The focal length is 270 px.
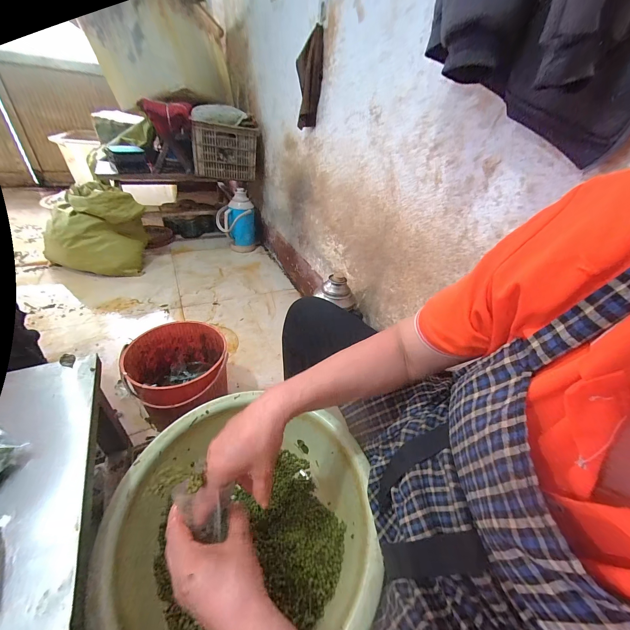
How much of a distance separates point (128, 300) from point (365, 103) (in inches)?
52.45

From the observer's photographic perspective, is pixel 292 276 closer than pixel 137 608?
No

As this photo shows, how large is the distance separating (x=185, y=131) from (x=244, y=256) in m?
0.75

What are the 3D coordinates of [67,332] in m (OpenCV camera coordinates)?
(-1.064, 0.075, 1.164)

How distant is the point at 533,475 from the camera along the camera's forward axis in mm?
162

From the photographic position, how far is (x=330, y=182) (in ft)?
3.55

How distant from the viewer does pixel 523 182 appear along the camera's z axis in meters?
0.50

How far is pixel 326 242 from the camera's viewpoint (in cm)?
119.0

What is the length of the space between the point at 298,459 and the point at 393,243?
2.112 ft

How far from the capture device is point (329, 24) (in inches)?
37.18

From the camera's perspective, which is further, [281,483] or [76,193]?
[76,193]

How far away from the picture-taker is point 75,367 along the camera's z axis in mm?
448

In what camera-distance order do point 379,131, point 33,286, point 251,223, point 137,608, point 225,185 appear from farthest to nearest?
1. point 225,185
2. point 251,223
3. point 33,286
4. point 379,131
5. point 137,608

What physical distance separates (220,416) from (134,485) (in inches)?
6.16

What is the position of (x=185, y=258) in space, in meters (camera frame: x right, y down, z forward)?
(-0.843, -0.368, 1.756)

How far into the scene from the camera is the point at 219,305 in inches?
54.99

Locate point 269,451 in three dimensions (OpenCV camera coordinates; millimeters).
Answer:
(-49, 148, 294)

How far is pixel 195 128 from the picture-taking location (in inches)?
56.97

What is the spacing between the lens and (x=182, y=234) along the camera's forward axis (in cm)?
215.3

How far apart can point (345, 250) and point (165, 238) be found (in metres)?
1.72

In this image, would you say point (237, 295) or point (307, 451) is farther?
point (237, 295)

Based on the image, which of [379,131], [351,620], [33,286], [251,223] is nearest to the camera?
[351,620]

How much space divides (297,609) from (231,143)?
193.4cm
